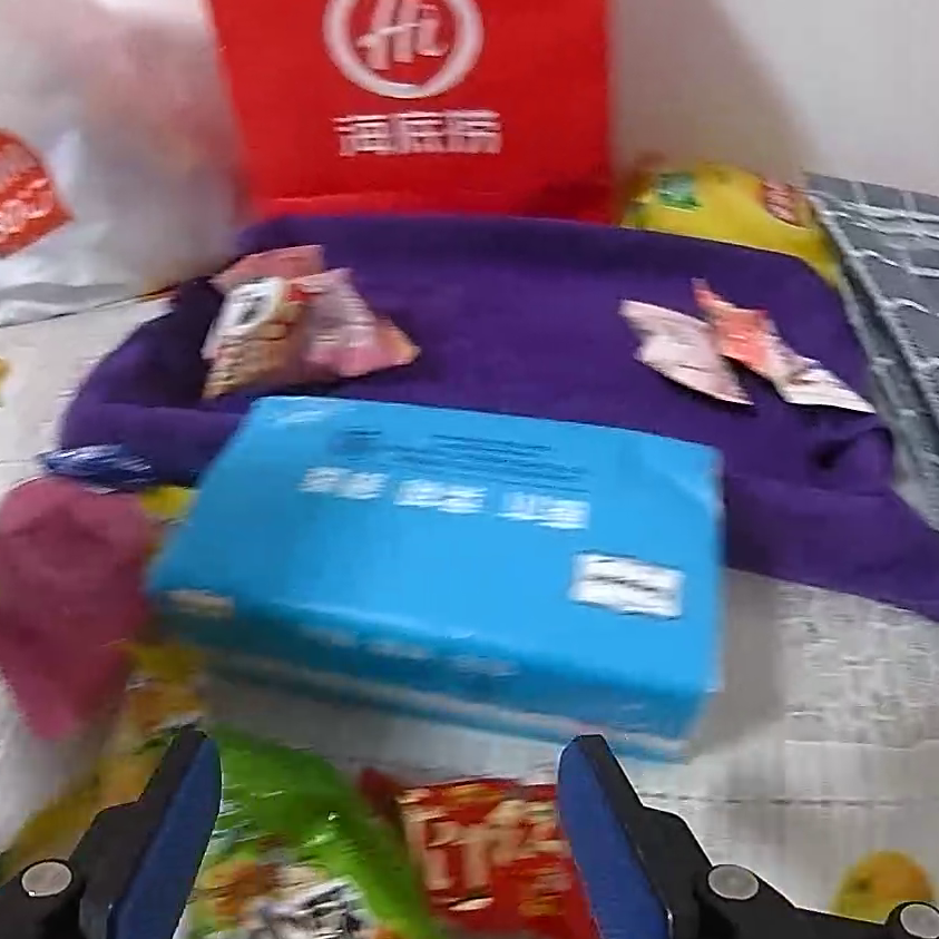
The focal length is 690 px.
Input: If a pointer landed on the green snack packet at <310, 916> when it was meant for the blue tissue pack, which direction would correct it, right or left?
Output: right
Input: Of the green snack packet at <310, 916> and the blue tissue pack, how many sit further left in the photo than the blue tissue pack: none or one?
Output: one
Input: If this photo were rotated 180 degrees, which would then sit nearer the bottom edge, the blue tissue pack or the green snack packet at <310, 916>?
Output: the blue tissue pack
